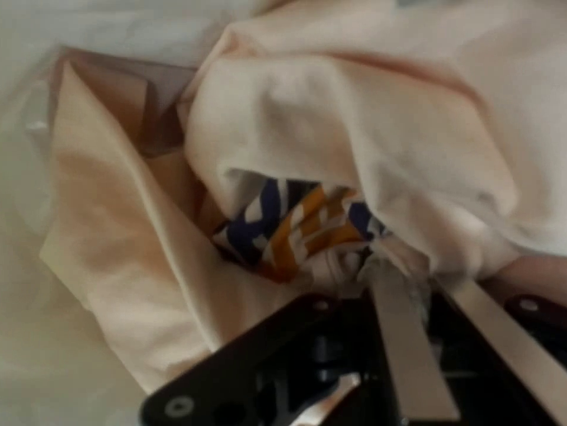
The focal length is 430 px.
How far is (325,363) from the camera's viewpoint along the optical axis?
118 millimetres

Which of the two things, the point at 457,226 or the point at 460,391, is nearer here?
the point at 460,391

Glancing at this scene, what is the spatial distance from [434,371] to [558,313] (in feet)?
0.176

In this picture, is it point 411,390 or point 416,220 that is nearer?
point 411,390

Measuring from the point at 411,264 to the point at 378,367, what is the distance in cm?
4.6

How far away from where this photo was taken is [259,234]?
148 millimetres

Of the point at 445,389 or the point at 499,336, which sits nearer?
the point at 445,389

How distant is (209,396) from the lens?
0.274 feet

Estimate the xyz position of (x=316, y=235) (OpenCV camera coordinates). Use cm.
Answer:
(1.1, 0.8, 14.3)

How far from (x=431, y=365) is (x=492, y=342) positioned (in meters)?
0.020

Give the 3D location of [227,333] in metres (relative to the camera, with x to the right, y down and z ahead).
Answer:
(-0.017, 0.038, 0.136)

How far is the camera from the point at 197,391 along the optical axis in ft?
0.278

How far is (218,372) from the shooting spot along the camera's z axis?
0.090 meters

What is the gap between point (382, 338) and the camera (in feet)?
0.312

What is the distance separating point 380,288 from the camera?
12.3 centimetres

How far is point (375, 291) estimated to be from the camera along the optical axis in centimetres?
12.1

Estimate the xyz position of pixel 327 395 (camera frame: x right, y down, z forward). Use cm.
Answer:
(1.2, 5.0, 11.9)

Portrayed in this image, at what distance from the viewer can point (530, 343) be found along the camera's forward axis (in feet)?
0.302

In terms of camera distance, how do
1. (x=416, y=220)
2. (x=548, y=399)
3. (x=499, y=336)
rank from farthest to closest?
(x=416, y=220) > (x=499, y=336) > (x=548, y=399)

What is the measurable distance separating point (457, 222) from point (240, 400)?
79 mm

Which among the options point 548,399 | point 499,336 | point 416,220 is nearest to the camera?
point 548,399

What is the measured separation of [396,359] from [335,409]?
16 millimetres
